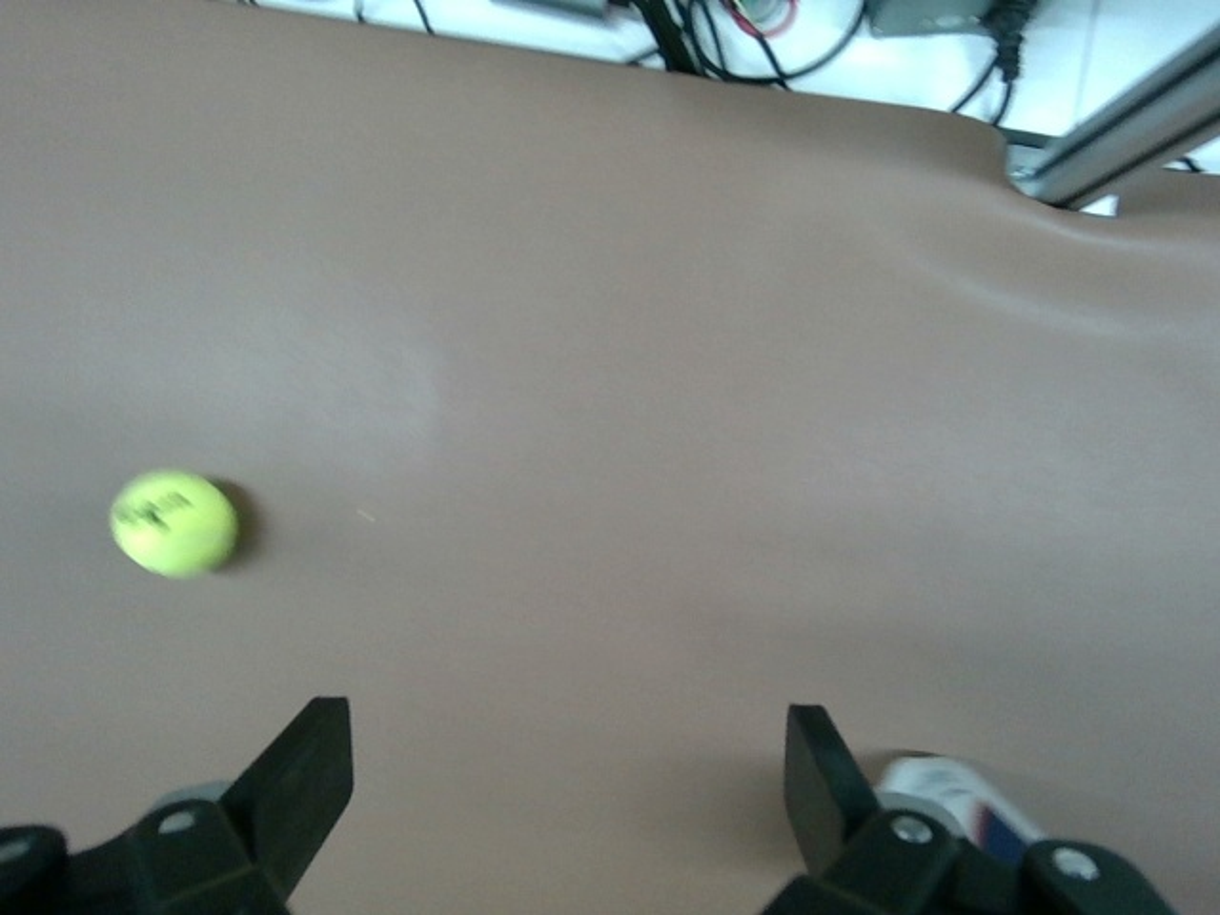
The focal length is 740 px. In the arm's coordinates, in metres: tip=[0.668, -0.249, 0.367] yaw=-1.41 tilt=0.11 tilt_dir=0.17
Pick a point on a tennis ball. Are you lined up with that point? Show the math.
Tennis ball: at (172, 519)
Where the gripper would land: (604, 565)
Offset right in the picture ~ -0.280 m
Offset up in the picture ~ 0.040 m
Picture right, in the arm's axes = (cos(yaw), sin(yaw)) = (cos(-1.41), sin(-1.41)) = (0.160, -0.987)
Picture up, in the arm's axes = (-sin(yaw), cos(yaw)) = (0.987, 0.160)
Move = offset right * picture right + offset up * picture up = -0.280 * (0.160, -0.987) + 0.040 * (0.987, 0.160) = (-0.005, 0.283) m
New position = tip + move = (0.668, -0.249) + (-0.005, 0.283) = (0.663, 0.034) m
Distance to move = sqrt((-0.005)**2 + 0.283**2) = 0.283 m
Lined up (within 0.02 m)? 0.283 >= 0.02, so no
